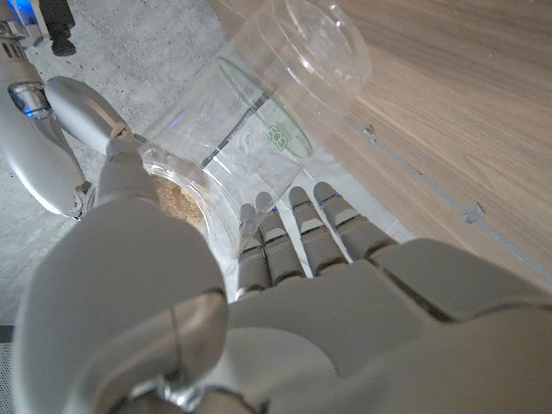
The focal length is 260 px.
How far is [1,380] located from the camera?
0.93 meters

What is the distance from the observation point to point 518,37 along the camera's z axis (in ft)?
0.53

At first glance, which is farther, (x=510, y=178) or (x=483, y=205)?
(x=483, y=205)

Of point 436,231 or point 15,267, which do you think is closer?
point 436,231

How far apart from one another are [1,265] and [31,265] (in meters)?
0.09

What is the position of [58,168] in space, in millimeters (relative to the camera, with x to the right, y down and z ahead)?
(-169, -28, 179)

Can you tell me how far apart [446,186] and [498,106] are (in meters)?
0.15

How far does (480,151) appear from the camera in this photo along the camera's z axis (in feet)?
0.82

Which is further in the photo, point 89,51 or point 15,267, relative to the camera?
point 15,267

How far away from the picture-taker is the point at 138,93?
0.78m

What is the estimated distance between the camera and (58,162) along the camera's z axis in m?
0.18

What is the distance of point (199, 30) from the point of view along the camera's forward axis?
782 mm

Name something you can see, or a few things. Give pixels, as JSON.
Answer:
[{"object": "little sugar", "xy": [179, 206]}]

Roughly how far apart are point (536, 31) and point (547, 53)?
0.01 metres

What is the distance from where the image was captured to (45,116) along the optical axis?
0.17 meters

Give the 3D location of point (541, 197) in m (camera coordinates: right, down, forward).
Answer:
(0.204, -0.007, 0.229)

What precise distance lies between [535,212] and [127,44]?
35.02 inches

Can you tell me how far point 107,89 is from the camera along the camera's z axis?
72.4 cm
